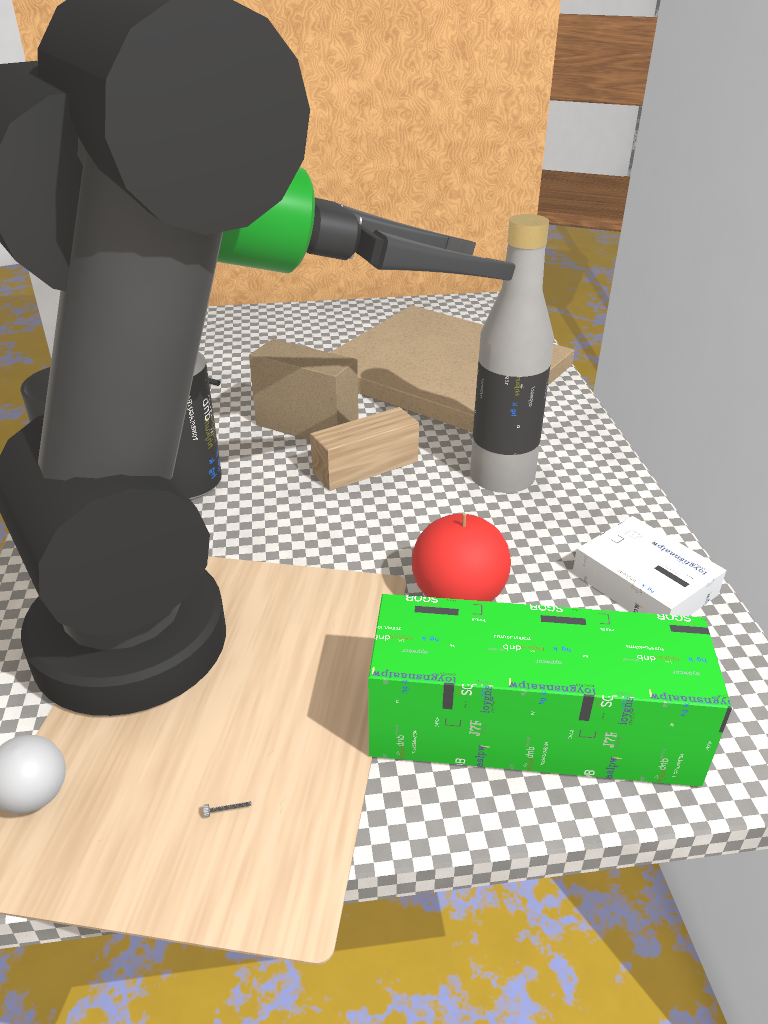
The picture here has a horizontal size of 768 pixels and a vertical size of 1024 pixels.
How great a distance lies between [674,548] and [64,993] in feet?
3.02

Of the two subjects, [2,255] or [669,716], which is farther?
[2,255]

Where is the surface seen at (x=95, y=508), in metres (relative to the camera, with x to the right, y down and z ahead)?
(-0.156, -0.002, 0.445)

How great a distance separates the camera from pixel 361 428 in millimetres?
739

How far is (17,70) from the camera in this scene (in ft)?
1.44

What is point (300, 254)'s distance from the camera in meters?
0.50

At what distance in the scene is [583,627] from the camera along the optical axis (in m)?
0.49

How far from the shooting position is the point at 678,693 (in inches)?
17.81

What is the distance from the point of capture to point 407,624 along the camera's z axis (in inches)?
19.50

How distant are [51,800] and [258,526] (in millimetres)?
285

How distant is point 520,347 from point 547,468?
0.15 meters

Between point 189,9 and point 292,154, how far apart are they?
0.08 metres

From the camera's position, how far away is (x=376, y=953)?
3.451ft

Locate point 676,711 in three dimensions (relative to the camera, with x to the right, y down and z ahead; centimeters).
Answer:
(16.1, 10.9, 45.1)

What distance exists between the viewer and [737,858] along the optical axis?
0.93m

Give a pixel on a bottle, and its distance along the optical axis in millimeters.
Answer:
(514, 367), 662 millimeters

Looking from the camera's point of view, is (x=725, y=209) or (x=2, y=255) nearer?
(x=725, y=209)

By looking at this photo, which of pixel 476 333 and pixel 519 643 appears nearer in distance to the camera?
pixel 519 643
